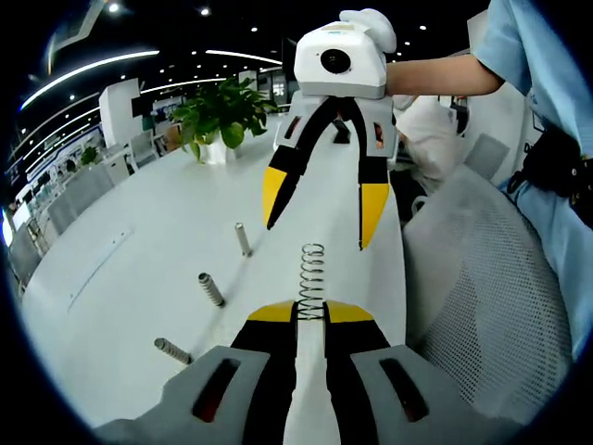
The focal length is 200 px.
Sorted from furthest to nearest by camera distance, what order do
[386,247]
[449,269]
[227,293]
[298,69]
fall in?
[386,247] > [227,293] > [449,269] > [298,69]

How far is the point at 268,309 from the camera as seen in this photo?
99 mm

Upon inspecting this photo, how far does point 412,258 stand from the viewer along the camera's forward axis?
0.269 meters

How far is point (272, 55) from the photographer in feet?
14.558

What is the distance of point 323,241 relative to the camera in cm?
31.4

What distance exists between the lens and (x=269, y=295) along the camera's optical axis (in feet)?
0.773

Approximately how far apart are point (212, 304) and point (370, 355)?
0.231 meters

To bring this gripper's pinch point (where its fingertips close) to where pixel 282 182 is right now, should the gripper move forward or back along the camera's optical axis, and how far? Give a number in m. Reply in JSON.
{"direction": "forward", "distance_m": 0.039}

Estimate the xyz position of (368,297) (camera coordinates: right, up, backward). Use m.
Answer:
(0.081, -0.102, -0.226)

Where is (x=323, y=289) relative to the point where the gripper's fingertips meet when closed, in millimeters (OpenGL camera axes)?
(22, -35, -125)

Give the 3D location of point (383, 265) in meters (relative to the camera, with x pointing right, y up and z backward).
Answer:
(0.115, -0.071, -0.265)

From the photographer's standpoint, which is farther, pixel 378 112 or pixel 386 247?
pixel 386 247

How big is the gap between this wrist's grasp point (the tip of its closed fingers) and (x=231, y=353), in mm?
67

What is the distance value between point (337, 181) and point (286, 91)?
560.2 centimetres

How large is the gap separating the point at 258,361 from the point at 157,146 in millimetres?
3904

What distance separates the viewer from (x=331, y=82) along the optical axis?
5.17 inches

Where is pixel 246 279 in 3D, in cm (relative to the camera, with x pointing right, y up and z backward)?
(-8.2, -8.7, -25.7)

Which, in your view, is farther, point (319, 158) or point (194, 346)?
point (319, 158)

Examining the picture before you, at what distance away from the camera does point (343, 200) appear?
41.3 centimetres

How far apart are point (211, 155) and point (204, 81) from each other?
628.3 cm

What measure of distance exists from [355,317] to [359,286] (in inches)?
6.64

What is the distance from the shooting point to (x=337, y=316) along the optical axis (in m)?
0.087

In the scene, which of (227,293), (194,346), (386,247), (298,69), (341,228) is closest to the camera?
(298,69)

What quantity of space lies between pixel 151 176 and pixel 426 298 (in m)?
0.985

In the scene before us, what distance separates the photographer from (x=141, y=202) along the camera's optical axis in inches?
18.36

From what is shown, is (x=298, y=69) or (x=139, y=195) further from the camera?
(x=139, y=195)

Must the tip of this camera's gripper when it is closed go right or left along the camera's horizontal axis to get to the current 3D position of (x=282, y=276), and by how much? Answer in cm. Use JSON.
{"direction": "left", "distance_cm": 3.4}
